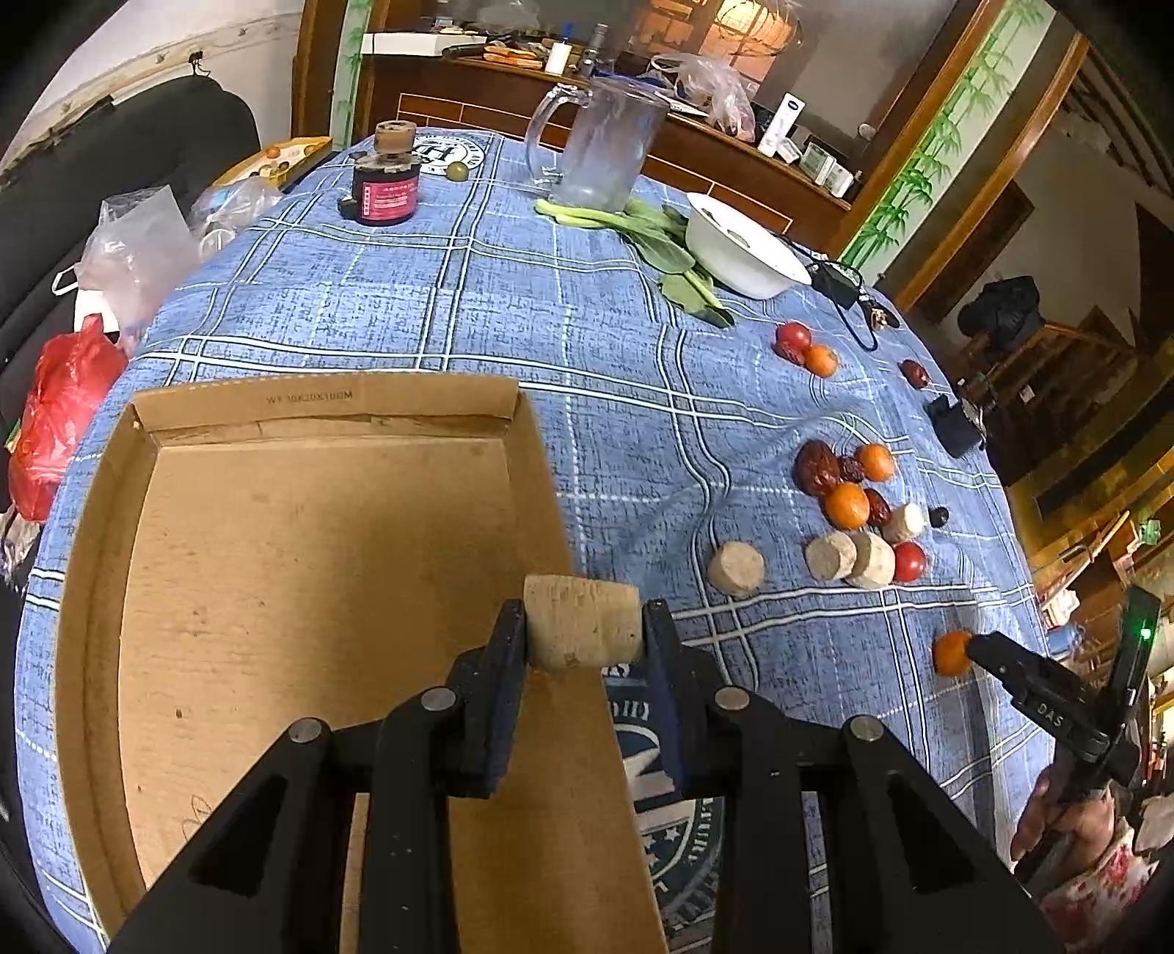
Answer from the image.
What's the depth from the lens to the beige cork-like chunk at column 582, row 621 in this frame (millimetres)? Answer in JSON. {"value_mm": 108}
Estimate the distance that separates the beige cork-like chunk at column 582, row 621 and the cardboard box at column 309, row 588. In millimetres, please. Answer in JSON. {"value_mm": 120}
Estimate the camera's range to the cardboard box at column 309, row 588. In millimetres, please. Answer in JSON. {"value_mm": 154}
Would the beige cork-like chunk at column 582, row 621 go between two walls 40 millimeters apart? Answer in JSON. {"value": true}
